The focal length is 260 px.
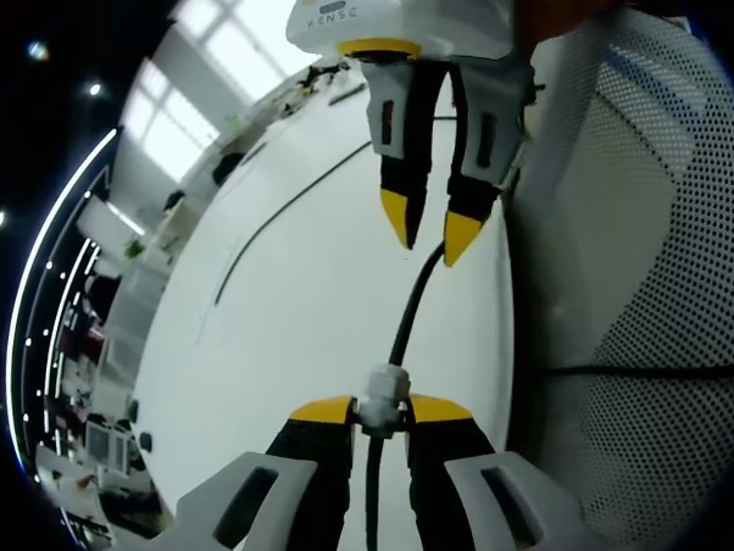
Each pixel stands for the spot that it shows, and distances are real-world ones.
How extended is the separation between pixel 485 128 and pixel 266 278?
0.399 metres

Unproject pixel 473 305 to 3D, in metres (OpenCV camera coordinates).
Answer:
(0.097, 0.027, 0.220)

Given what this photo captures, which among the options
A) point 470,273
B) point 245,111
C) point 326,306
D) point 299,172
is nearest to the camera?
point 470,273

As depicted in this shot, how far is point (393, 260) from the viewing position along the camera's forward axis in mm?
296

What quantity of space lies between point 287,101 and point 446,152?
127.4cm

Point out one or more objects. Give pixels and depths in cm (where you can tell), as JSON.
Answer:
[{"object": "cable", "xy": [405, 318]}, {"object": "white gland", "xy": [381, 394], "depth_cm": 9.6}]

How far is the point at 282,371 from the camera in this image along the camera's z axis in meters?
0.295

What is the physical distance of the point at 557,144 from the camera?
14.8 cm

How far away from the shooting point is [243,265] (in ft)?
1.623

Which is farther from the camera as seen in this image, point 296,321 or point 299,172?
point 299,172

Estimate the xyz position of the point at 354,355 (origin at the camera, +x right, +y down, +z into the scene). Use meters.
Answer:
(-0.014, 0.082, 0.257)

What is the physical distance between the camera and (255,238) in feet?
1.719

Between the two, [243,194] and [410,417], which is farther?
[243,194]

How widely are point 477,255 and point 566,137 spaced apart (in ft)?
0.481

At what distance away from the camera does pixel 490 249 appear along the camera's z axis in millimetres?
238

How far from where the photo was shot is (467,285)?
0.233m

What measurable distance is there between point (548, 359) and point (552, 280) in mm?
67

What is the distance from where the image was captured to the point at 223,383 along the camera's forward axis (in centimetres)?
34.5
